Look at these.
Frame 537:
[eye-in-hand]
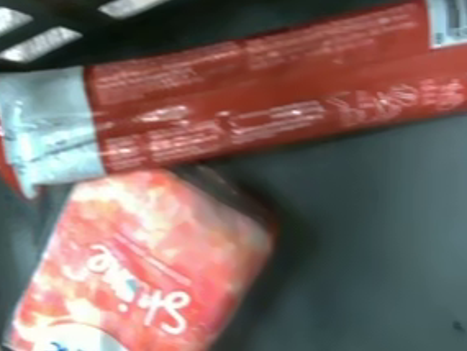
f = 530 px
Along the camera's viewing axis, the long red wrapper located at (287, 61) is 13.0 cm out.
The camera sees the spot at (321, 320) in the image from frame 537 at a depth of 16.1 cm.
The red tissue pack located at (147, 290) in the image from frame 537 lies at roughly 14.1 cm from the camera.
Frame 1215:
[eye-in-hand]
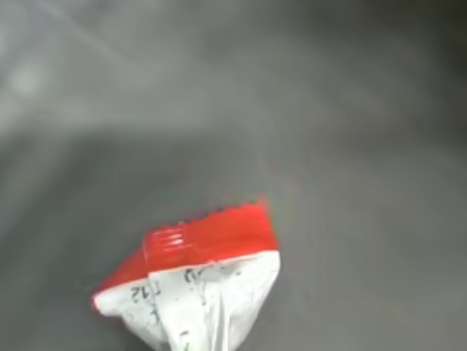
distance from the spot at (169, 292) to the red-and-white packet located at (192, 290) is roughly 0.4 cm
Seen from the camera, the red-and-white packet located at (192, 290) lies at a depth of 8.9 cm.
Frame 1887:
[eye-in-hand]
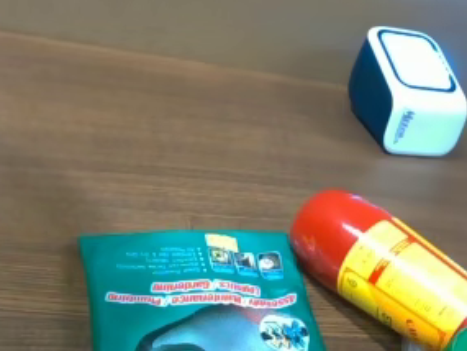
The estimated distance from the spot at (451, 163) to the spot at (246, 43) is 25.8 cm.
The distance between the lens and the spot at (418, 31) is 63.8 cm.
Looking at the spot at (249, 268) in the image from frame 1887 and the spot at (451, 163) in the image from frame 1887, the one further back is the spot at (451, 163) in the image from frame 1887.
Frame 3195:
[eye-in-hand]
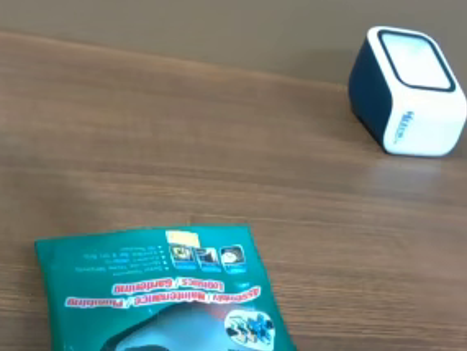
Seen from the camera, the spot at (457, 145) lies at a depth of 60.1 cm.
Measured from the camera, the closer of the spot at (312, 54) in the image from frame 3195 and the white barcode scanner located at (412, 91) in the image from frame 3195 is the white barcode scanner located at (412, 91) in the image from frame 3195.
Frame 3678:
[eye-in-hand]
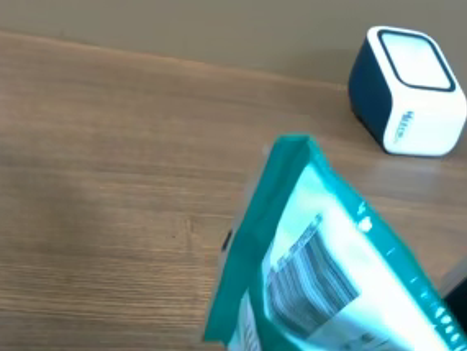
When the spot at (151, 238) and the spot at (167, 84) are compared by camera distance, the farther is the spot at (167, 84).
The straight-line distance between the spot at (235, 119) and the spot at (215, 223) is 16.6 cm.
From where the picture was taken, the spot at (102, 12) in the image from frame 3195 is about 57.5 cm away.
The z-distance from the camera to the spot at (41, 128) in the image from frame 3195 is 43.5 cm.
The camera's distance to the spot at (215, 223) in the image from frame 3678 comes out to 38.8 cm.
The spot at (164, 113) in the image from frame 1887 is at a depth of 50.4 cm.
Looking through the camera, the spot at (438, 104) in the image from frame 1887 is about 52.4 cm away.
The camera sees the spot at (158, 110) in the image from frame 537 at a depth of 13.0 cm.
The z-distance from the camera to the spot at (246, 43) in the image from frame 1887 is 61.7 cm.
